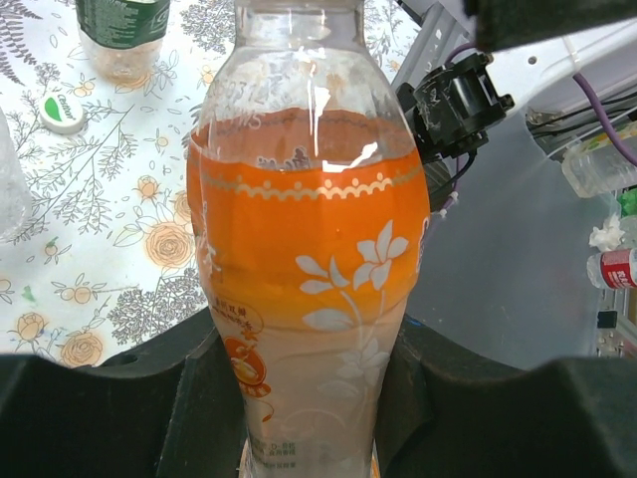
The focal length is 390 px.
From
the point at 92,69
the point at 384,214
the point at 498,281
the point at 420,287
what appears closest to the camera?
the point at 384,214

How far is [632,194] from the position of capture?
2.488 ft

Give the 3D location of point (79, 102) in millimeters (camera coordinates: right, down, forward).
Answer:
(-199, -121, 332)

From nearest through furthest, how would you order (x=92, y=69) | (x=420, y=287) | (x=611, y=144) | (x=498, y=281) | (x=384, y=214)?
(x=384, y=214) < (x=92, y=69) < (x=420, y=287) < (x=498, y=281) < (x=611, y=144)

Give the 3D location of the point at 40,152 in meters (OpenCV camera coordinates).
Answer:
(-0.217, -0.072, 0.309)

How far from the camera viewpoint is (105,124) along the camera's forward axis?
33.8 centimetres

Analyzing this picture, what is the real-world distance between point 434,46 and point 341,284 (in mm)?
627

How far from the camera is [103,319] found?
30.4 cm

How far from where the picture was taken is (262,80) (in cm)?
7.3

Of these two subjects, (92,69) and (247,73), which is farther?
(92,69)

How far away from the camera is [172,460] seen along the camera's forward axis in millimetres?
65

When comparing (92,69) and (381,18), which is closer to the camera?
(92,69)

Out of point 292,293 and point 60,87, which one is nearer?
point 292,293

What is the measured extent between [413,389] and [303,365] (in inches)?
0.90

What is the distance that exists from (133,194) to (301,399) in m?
0.299

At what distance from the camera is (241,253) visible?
0.232 ft

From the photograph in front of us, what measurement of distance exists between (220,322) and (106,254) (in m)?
0.275

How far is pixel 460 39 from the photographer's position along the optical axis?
2.047 ft

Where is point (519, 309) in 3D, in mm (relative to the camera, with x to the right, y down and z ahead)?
(294, 94, 548)

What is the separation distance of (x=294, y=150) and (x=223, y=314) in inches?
1.44

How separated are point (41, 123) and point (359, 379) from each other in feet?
1.141

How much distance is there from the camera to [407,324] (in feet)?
0.321

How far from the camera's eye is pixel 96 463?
0.148 ft
